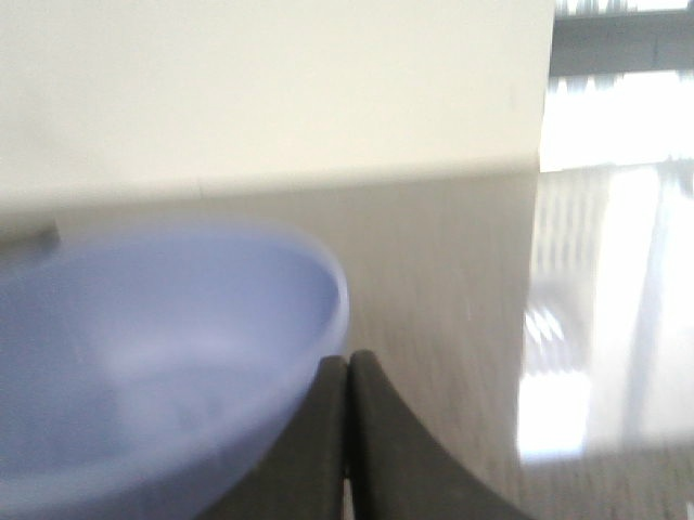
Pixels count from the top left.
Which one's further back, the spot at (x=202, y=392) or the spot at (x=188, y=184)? The spot at (x=188, y=184).
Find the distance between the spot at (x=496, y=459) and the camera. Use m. ~0.215 metres.
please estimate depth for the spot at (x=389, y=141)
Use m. ~0.577 metres.
